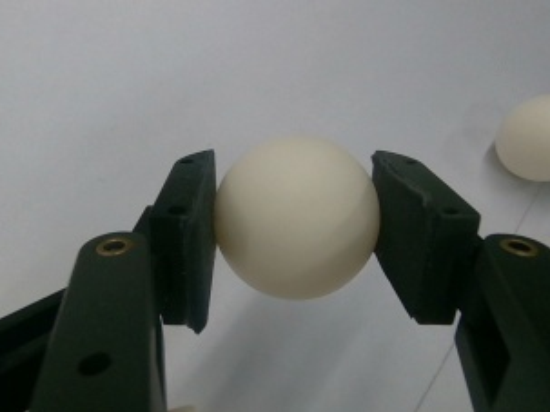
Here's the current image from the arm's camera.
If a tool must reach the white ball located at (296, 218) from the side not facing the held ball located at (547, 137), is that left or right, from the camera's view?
left

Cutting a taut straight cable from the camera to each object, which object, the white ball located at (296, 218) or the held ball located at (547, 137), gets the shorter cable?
the white ball

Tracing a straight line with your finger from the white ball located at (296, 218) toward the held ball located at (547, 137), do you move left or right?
right

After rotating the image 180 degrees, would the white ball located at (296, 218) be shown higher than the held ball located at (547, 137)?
yes

